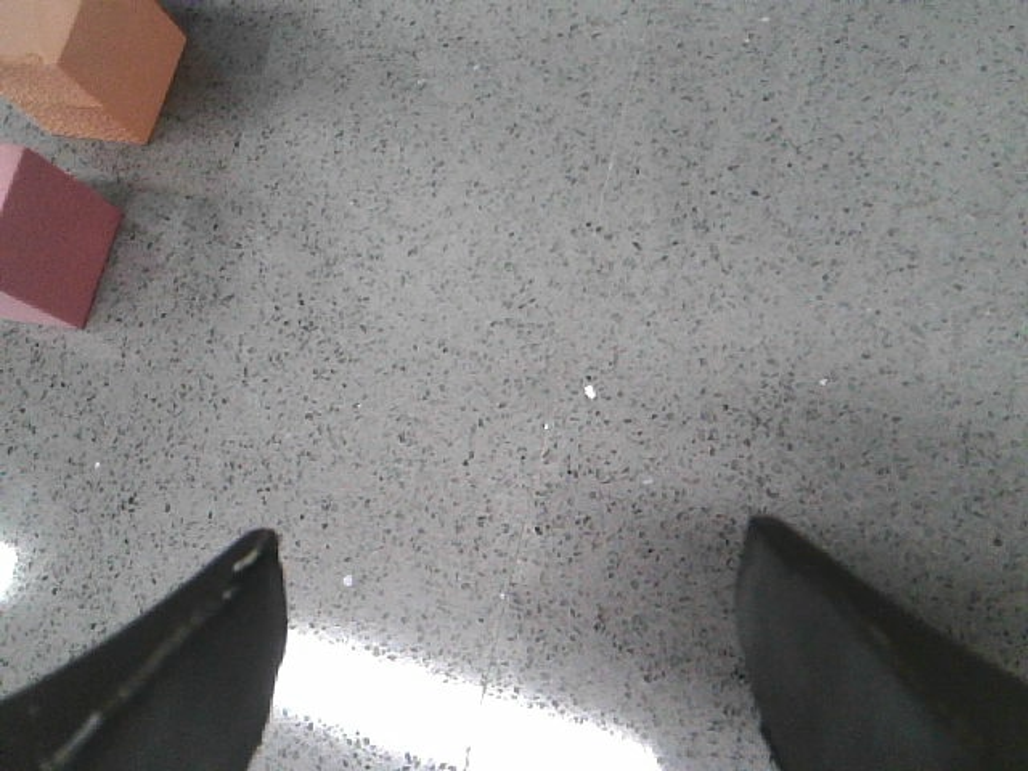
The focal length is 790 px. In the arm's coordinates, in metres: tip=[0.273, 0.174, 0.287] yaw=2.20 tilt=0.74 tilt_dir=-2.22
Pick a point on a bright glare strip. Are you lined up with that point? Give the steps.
Bright glare strip: pixel (387, 699)
Where the gripper would land if lowered vertically: (657, 623)
Gap right in the image ≈ -0.096 m
Gap up in the image ≈ -0.024 m
Image right, in the arm's axes = (cos(yaw), sin(yaw)) = (cos(2.20), sin(2.20)) = (-0.589, 0.808)
Image up, in the arm's axes = (-sin(yaw), cos(yaw)) = (-0.808, -0.589)
Move = gap right · image right + gap up · image up = -0.096 · (-0.589, 0.808) + (-0.024) · (-0.808, -0.589) = (0.076, -0.063) m
Target = tip + move = (0.273, 0.174) + (0.076, -0.063) = (0.349, 0.111) m
Distance to move = √(0.076² + (-0.063)²) = 0.099 m
Lined up (within 0.02 m)? 0.099 ≥ 0.02, so no
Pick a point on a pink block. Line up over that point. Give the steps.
Pink block: pixel (58, 228)
Where the gripper would land if lowered vertically: (657, 623)
Gap right in the image ≈ -0.233 m
Gap up in the image ≈ 0.164 m
Image right, in the arm's axes = (cos(yaw), sin(yaw)) = (cos(2.20), sin(2.20)) = (-0.589, 0.808)
Image up, in the arm's axes = (-sin(yaw), cos(yaw)) = (-0.808, -0.589)
Move = gap right · image right + gap up · image up = -0.233 · (-0.589, 0.808) + 0.164 · (-0.808, -0.589) = (0.005, -0.285) m
Target = tip + move = (0.273, 0.174) + (0.005, -0.285) = (0.278, -0.111) m
Distance to move = √(0.005² + (-0.285)²) = 0.285 m
Lined up before the move (within 0.02 m)? 0.285 ≥ 0.02, so no
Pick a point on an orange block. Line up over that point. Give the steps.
Orange block: pixel (87, 65)
Where the gripper would land if lowered vertically: (657, 623)
Gap right in the image ≈ -0.218 m
Gap up in the image ≈ 0.231 m
Image right, in the arm's axes = (cos(yaw), sin(yaw)) = (cos(2.20), sin(2.20)) = (-0.589, 0.808)
Image up, in the arm's axes = (-sin(yaw), cos(yaw)) = (-0.808, -0.589)
Move = gap right · image right + gap up · image up = -0.218 · (-0.589, 0.808) + 0.231 · (-0.808, -0.589) = (-0.058, -0.312) m
Target = tip + move = (0.273, 0.174) + (-0.058, -0.312) = (0.215, -0.138) m
Distance to move = √((-0.058)² + (-0.312)²) = 0.317 m
Lined up before the move (within 0.02 m)? 0.317 ≥ 0.02, so no
